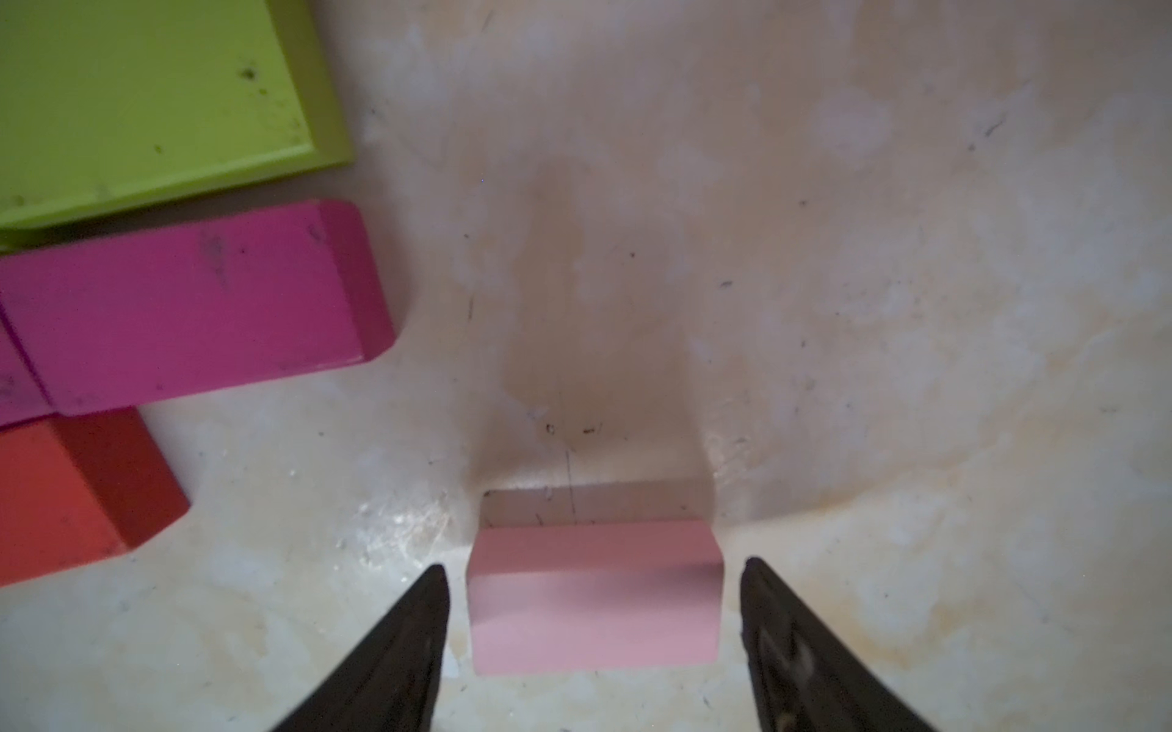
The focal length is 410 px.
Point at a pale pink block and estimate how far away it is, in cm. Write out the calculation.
Location: (604, 596)
Endpoints: (468, 602), (721, 592)
Apparent span = sqrt((721 - 468)^2 + (602 - 592)^2) = 253 px
Physical span: about 5.8 cm
Distance from the camera = focal length * physical span / apparent span = 410 * 5.8 / 253 = 9.4 cm
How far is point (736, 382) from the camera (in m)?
0.100
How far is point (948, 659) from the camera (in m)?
0.126
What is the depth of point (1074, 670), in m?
0.130
